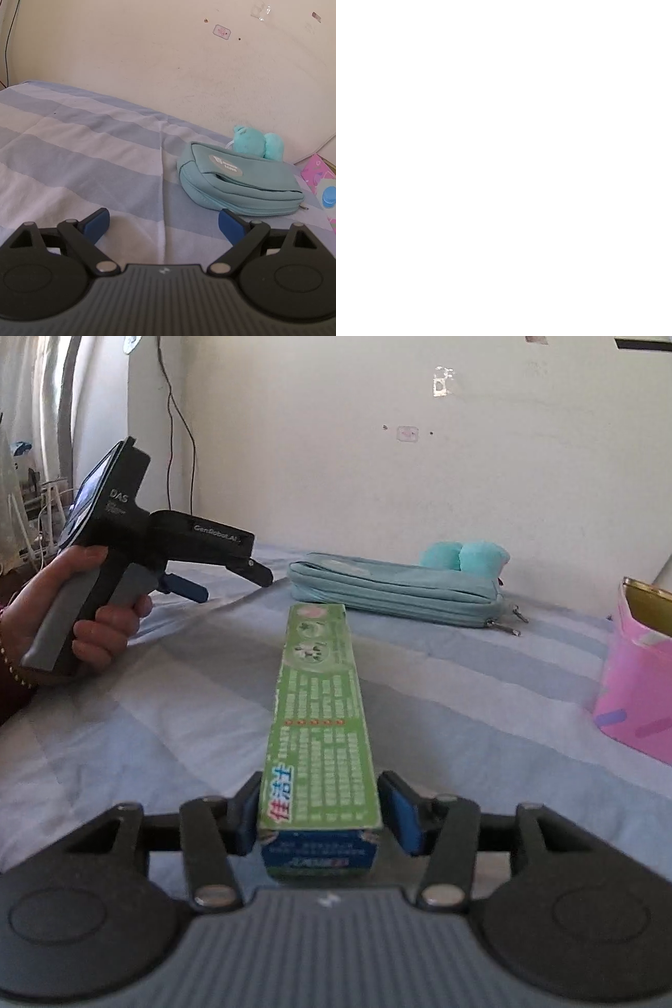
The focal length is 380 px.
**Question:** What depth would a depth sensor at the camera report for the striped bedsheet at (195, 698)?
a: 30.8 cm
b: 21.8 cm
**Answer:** b

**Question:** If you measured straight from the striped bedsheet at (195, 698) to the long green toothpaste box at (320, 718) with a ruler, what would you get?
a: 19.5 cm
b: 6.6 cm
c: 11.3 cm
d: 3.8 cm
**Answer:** c

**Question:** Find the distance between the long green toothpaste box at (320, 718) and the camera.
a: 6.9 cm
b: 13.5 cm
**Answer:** b

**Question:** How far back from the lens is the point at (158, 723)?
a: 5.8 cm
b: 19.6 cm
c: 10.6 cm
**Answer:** b

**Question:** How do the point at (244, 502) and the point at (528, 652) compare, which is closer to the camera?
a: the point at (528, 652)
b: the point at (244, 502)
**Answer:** a

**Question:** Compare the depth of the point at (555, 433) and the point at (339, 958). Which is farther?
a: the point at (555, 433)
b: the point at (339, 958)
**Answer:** a

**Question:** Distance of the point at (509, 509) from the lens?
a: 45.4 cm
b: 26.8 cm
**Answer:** a

